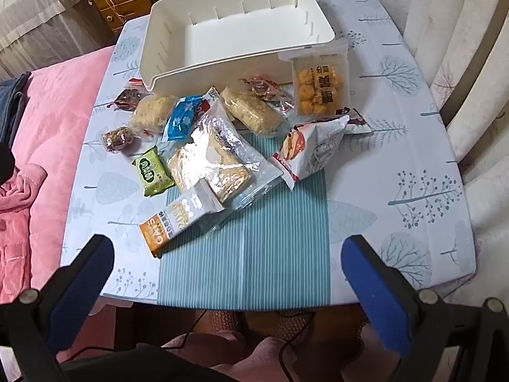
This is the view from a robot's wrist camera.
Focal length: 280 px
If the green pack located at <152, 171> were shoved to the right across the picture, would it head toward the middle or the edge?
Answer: the middle
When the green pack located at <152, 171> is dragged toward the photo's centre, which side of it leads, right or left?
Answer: right
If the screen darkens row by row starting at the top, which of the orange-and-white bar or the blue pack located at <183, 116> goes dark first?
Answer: the blue pack
